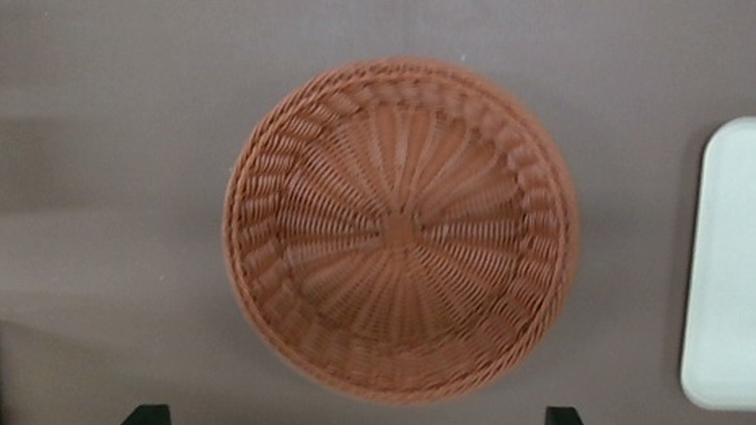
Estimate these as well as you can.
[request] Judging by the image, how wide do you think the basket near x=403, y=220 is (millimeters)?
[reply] Roughly 290 mm.
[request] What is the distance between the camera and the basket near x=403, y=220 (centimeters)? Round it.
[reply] Looks like 56 cm.
